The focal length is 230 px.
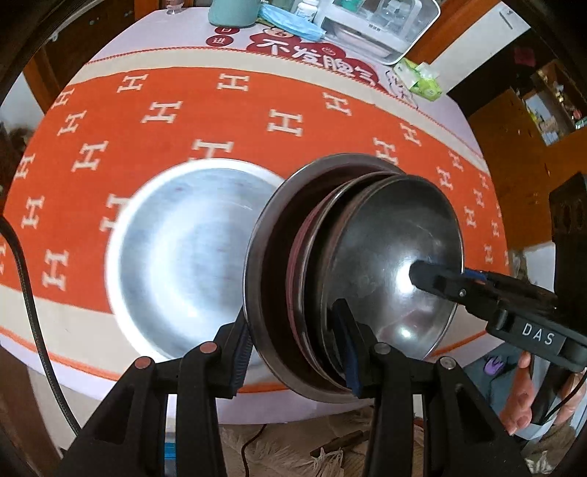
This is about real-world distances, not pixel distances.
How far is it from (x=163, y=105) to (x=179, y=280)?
0.243 metres

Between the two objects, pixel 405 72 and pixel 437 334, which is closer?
pixel 437 334

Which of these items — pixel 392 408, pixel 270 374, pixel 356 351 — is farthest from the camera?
pixel 270 374

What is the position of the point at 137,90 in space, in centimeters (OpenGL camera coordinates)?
(-23.5, 24.1, -21.7)

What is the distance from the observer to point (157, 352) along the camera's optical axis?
0.160 metres

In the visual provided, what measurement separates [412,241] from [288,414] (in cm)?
21.9

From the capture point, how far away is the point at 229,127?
9.87 inches

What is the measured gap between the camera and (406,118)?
15.19 inches

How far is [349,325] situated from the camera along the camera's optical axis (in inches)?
3.59

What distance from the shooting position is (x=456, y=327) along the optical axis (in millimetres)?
310

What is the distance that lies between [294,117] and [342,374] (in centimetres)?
31.5

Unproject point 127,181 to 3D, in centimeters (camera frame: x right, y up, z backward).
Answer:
(-18.7, 7.6, -19.8)

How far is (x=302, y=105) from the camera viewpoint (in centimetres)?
29.6

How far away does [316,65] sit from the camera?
33.7 cm

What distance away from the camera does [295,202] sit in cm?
10.9

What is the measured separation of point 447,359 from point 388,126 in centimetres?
41.8

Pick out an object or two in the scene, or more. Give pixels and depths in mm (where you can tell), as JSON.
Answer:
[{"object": "green tissue pack", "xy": [422, 79], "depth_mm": 393}, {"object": "white tray", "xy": [381, 22]}, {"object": "black cable", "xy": [33, 312]}, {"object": "orange H-patterned cloth", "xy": [293, 110], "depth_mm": 289}, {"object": "teal cup", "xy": [235, 11]}]

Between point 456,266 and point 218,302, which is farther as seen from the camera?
point 218,302
